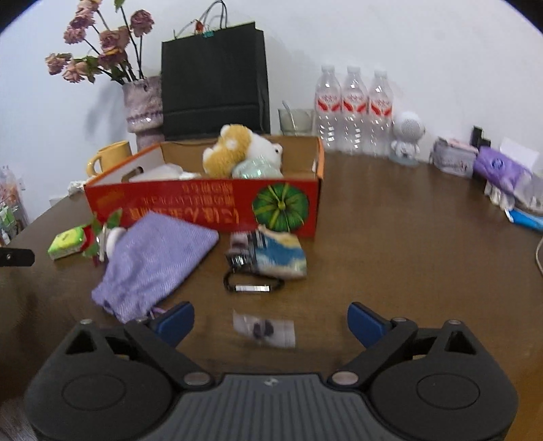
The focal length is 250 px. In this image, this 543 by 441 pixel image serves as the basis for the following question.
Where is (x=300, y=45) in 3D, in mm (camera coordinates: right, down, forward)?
(71, -498, 483)

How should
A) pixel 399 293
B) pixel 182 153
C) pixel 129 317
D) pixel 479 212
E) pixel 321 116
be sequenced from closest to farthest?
1. pixel 129 317
2. pixel 399 293
3. pixel 479 212
4. pixel 182 153
5. pixel 321 116

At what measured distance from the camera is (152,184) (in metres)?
0.264

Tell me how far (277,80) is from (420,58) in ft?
1.271

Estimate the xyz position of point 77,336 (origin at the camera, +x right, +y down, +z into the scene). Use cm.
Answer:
(-6.9, 3.2, 6.5)

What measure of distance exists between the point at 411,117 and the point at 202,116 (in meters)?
0.500

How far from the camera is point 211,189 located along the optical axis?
10.17 inches

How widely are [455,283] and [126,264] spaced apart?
0.334 meters

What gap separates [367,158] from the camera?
0.552m

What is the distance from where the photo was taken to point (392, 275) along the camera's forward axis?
22.9 cm

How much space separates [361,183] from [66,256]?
49.3cm

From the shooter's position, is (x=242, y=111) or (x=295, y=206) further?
(x=242, y=111)

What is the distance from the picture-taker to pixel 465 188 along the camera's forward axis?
428mm

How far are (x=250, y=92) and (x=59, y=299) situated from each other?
1.695 ft

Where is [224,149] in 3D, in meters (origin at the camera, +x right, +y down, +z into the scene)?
(-0.079, -0.158, 0.394)

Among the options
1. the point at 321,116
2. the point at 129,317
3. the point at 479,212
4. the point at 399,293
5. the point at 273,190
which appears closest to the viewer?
the point at 129,317

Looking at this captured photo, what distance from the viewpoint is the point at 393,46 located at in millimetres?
426

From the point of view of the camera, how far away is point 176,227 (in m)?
0.276

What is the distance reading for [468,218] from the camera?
320 millimetres

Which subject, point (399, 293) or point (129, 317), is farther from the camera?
point (399, 293)

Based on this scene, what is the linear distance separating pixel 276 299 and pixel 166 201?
0.569 ft

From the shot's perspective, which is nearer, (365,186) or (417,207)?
(417,207)

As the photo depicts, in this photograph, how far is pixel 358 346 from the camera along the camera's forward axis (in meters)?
0.169
